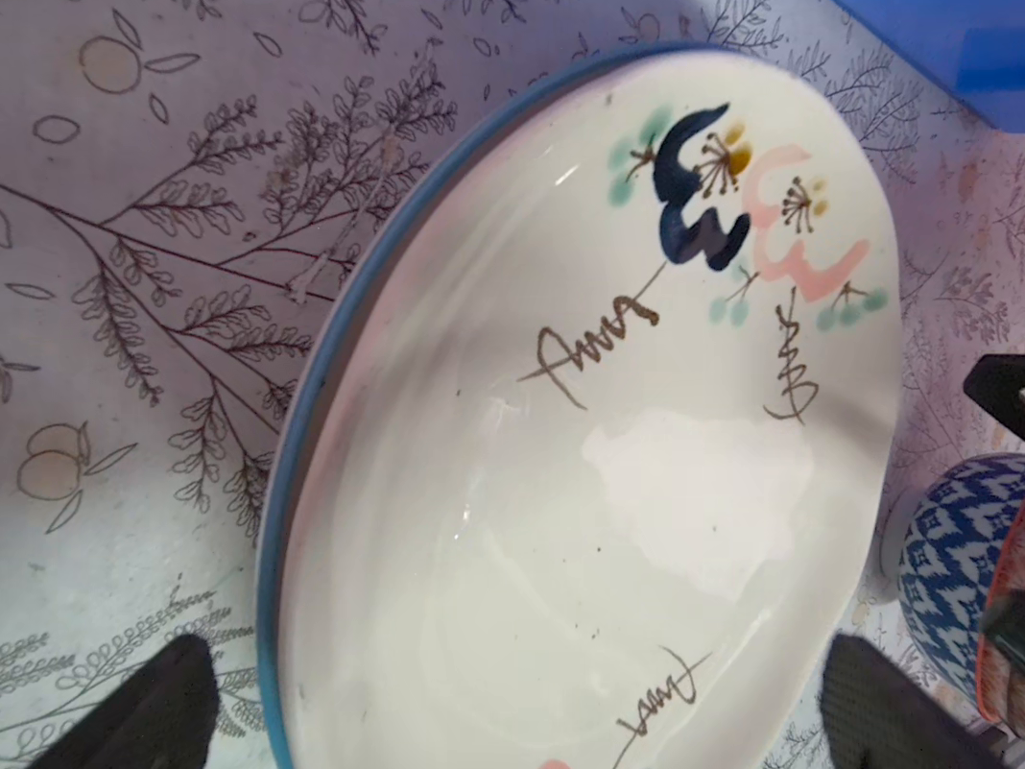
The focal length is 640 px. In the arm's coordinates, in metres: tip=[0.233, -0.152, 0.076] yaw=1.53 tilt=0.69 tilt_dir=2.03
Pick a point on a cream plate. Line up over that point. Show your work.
Cream plate: at (578, 492)
Where the gripper would land: (398, 557)
Gap right in the picture ≈ 0.051 m
Gap up in the picture ≈ -0.003 m
Picture right, in the arm's axes = (cos(yaw), sin(yaw)) = (cos(1.53), sin(1.53)) = (0.041, 0.999)
Picture up, in the arm's axes = (-sin(yaw), cos(yaw)) = (-0.999, 0.041)
Move = gap right × picture right + gap up × picture up = 0.051 × (0.041, 0.999) + (-0.003) × (-0.999, 0.041) = (0.005, 0.051) m
Target = tip + move = (0.233, -0.152) + (0.005, 0.051) = (0.238, -0.101) m
Length of the move = √(0.005² + 0.051²) = 0.051 m
Lined up to begin with (within 0.02 m)? 0.051 ≥ 0.02, so no
